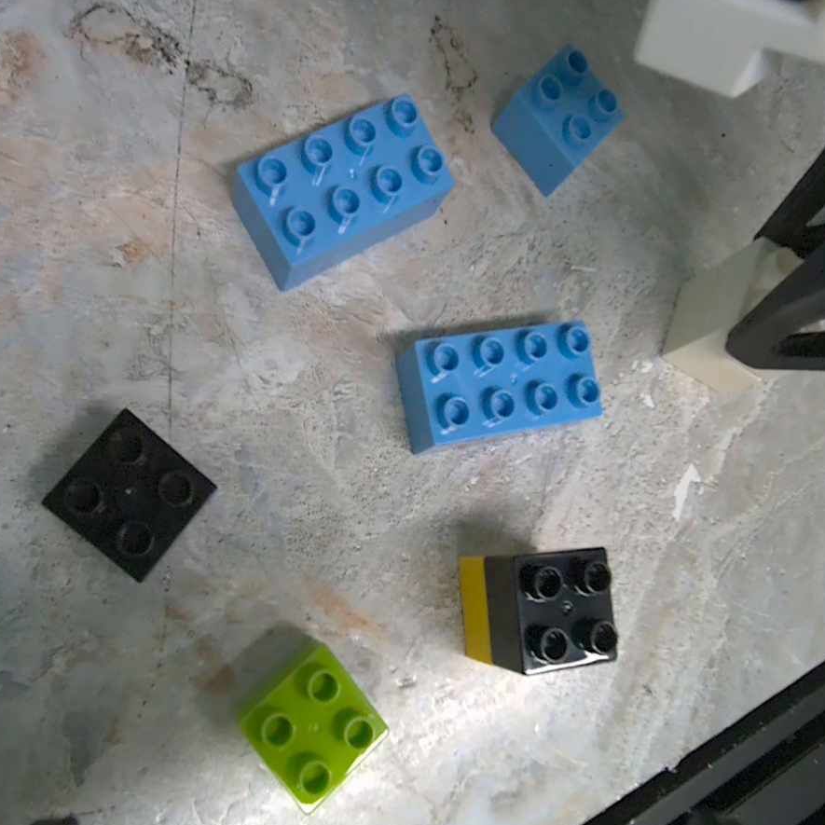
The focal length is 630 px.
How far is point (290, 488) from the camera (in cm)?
19.9
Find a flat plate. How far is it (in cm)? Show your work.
Position in the image: (130, 495)
Endpoints: (82, 454), (178, 537)
Apparent size = sqrt((178 - 82)**2 + (537 - 454)**2) = 127 px
True size ~ 3.2 cm
Distance = focal length * true size / apparent size = 630 * 3.2 / 127 = 15.9 cm
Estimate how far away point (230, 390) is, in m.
0.196
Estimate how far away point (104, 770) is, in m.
0.176
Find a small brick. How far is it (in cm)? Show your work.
Position in the image: (313, 729)
Endpoints: (273, 679), (350, 771)
Apparent size = sqrt((350 - 273)**2 + (771 - 679)**2) = 120 px
True size ~ 3.3 cm
Distance = focal length * true size / apparent size = 630 * 3.3 / 120 = 17.3 cm
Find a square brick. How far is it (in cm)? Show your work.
Position in the image: (556, 120)
Endpoints: (523, 85), (592, 153)
Apparent size = sqrt((592 - 523)**2 + (153 - 85)**2) = 97 px
True size ~ 3.3 cm
Distance = focal length * true size / apparent size = 630 * 3.3 / 97 = 21.4 cm
